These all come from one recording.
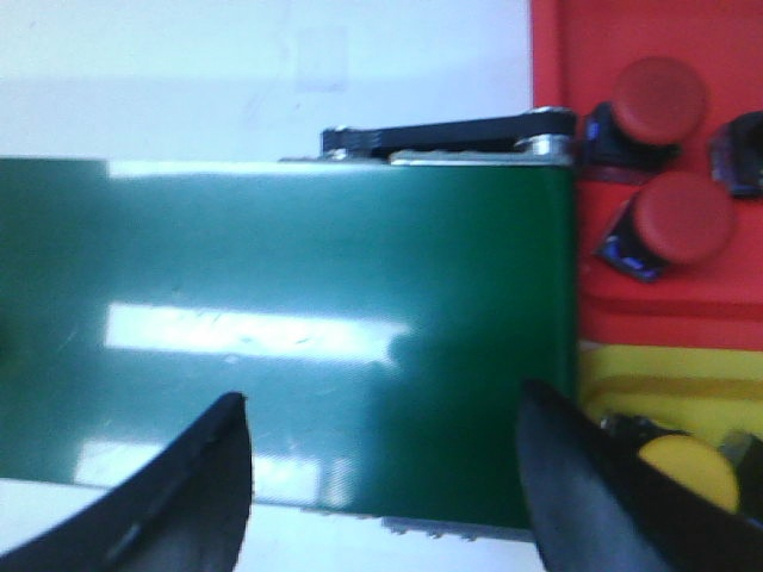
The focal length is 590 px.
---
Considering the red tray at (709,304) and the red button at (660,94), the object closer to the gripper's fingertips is the red button.
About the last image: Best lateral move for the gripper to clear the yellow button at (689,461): left.
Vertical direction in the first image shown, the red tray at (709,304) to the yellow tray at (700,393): down.
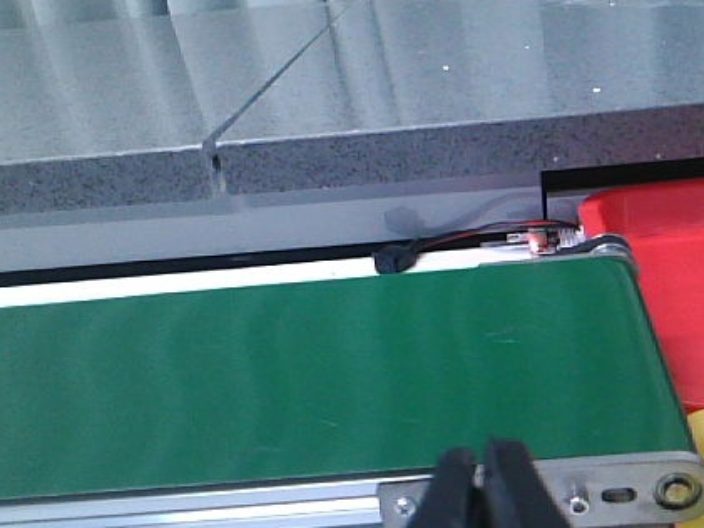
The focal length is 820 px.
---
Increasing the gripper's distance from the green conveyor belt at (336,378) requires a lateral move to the right.
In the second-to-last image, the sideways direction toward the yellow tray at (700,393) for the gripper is right.
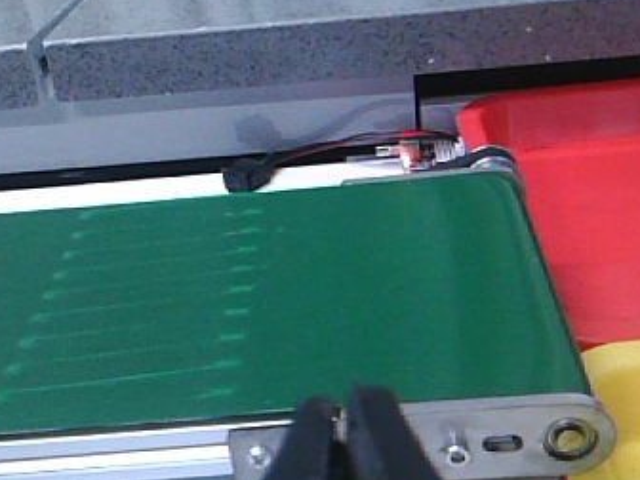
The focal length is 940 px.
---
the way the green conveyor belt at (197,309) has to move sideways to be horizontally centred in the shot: right.
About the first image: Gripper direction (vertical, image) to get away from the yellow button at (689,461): up.
